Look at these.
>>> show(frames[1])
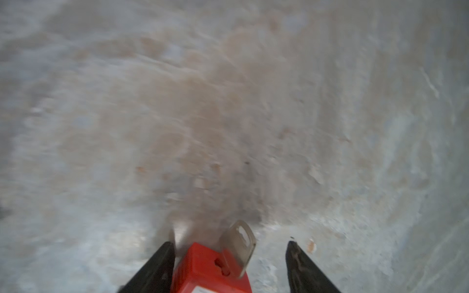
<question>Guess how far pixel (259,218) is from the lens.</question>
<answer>Depth: 105mm.</answer>
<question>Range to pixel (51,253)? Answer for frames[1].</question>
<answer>Pixel (51,253) sits about 84mm away.</answer>
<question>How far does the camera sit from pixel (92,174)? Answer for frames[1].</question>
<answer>Its depth is about 81mm.</answer>
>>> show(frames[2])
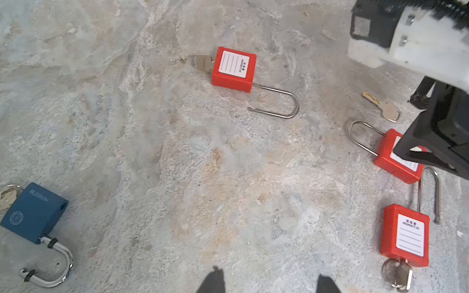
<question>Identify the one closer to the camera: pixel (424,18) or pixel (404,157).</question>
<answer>It looks like pixel (424,18) is nearer.</answer>
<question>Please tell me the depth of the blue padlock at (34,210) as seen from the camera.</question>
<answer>Close to 279mm.</answer>
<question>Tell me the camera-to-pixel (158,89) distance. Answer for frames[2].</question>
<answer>About 337mm from the camera.</answer>
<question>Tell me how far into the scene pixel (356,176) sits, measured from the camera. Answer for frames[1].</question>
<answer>Roughly 113mm.</answer>
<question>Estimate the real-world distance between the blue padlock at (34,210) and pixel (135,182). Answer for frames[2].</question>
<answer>I get 80mm.</answer>
